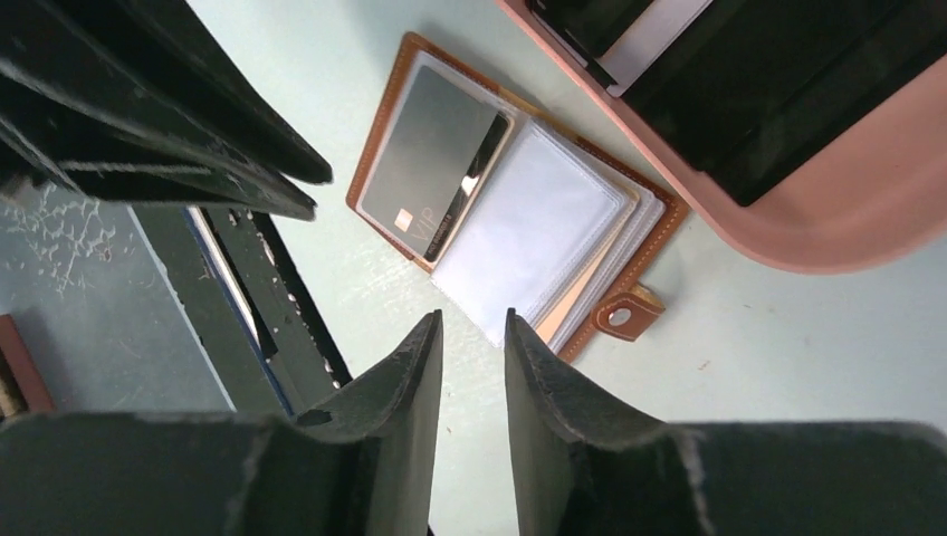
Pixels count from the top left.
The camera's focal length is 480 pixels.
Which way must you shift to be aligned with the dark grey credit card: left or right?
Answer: Left
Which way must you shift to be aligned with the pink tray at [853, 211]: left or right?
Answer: Right
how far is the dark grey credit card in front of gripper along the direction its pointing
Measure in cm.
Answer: About 11.6 centimeters
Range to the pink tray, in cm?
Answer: About 17.1 centimeters
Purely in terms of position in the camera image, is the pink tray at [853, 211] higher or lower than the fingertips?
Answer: Higher
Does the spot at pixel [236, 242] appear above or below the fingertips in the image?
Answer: Above
